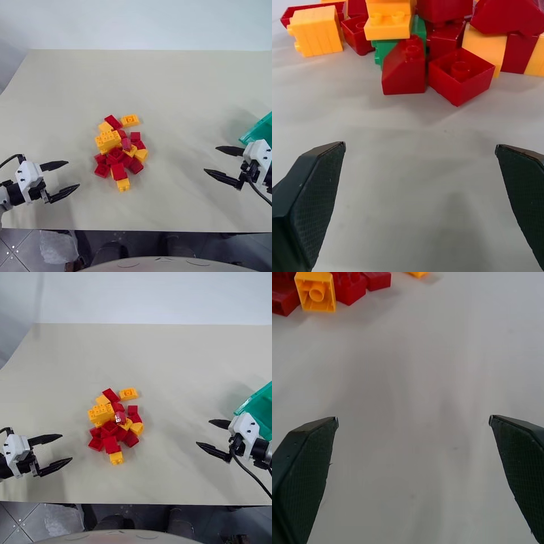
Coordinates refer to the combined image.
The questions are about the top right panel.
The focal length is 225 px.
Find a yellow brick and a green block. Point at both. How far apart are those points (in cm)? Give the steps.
Yellow brick: at (388, 20), depth ≈ 16.4 cm
Green block: at (384, 50), depth ≈ 17.7 cm
Offset across the image ≈ 1.8 cm
Depth offset = 17.7 − 16.4 = 1.3 cm
Distance = √(offset across the image² + depth offset²) = √(1.8² + 1.3²) = 2.2 cm
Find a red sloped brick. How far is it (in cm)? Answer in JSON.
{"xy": [404, 68], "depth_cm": 15.7}
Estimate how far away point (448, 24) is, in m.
0.178
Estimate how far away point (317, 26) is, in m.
0.199
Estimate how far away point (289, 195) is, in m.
0.060
